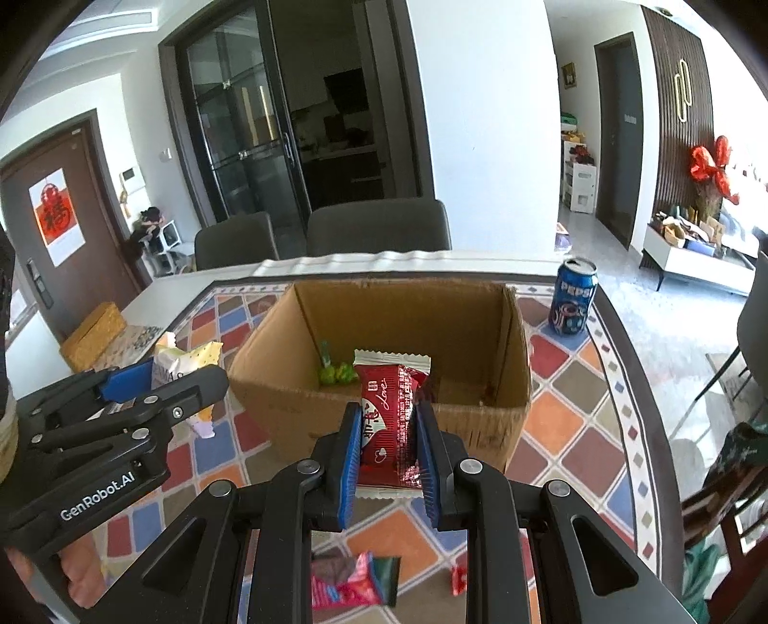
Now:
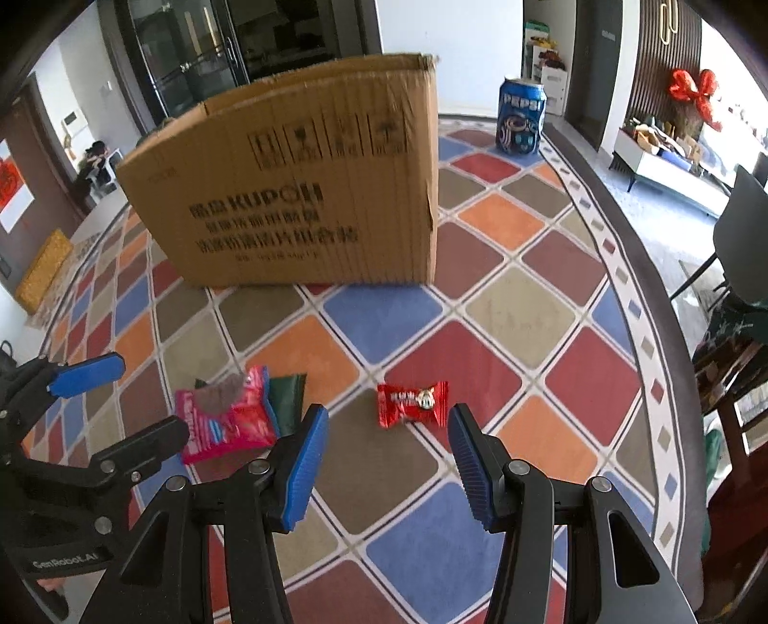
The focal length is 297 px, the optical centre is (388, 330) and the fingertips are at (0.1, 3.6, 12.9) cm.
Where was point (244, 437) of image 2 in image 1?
[357, 599]
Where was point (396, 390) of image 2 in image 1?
[465, 571]
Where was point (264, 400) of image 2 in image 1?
[371, 574]
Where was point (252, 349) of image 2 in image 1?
[352, 530]
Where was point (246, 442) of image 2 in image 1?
[358, 602]
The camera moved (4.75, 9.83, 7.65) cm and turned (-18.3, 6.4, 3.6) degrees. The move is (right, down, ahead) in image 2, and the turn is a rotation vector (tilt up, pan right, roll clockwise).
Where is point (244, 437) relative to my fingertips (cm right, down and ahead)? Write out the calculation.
Same point in image 1: (357, 599)
Lens distortion: too large to triangulate
Estimated depth ≈ 14.8 cm
Right of the camera ≈ -8.2 cm
Down from the camera ≈ 6.1 cm
From the fingertips = (right, down, depth) - fingertips = (-8.2, 6.1, 14.8) - (0.1, 3.6, 12.9) = (-8.3, 2.5, 1.9) cm
Between the fingers? no
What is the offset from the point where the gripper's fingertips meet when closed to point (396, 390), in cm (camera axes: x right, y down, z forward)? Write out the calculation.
Same point in image 1: (465, 571)
Lens distortion: too large to triangulate
Estimated depth ≈ 16.7 cm
Right of the camera = (x - centre x) × depth / focal length = (396 - 388) × 16.7 / 297 = 0.4 cm
Down from the camera = (y - centre y) × depth / focal length = (390 - 330) × 16.7 / 297 = 3.4 cm
From the fingertips = (right, down, depth) - fingertips = (0.4, 3.4, 16.7) - (0.1, 3.6, 12.9) = (0.3, -0.2, 3.8) cm
Between the fingers? no
